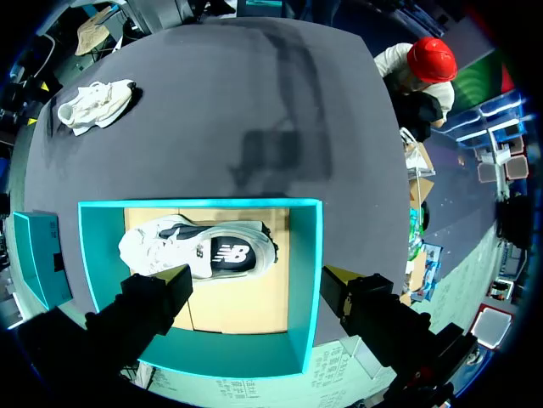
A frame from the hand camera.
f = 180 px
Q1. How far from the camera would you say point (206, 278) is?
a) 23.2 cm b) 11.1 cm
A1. a) 23.2 cm

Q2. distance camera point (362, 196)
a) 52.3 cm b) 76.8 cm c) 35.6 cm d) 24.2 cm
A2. c) 35.6 cm

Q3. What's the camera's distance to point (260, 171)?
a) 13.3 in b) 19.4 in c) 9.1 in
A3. a) 13.3 in

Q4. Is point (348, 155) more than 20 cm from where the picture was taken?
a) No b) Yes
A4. b) Yes

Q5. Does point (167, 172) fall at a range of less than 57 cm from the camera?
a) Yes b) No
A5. a) Yes

